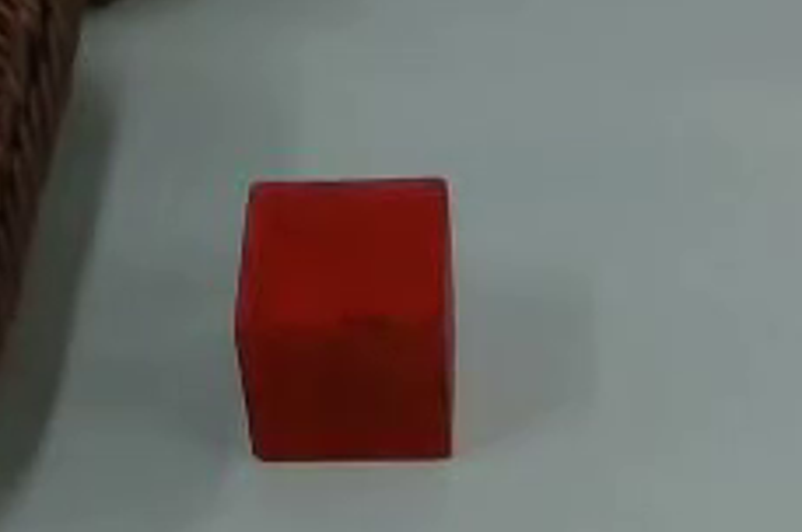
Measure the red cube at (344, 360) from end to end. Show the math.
Physical size ≈ 6.6 cm
Edge pixels: (344, 183), (344, 460)
Apparent size = 460 - 183 = 277 px
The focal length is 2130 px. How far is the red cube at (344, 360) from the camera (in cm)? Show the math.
Distance = focal length · physical size / apparent size = 2130 · 6.6 / 277 = 50.8 cm
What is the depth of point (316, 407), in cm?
50.4
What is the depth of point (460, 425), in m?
0.527
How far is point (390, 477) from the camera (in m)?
0.516
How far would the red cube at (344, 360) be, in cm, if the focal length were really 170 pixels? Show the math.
Distance = focal length · physical size / apparent size = 170 · 6.6 / 277 = 4.1 cm
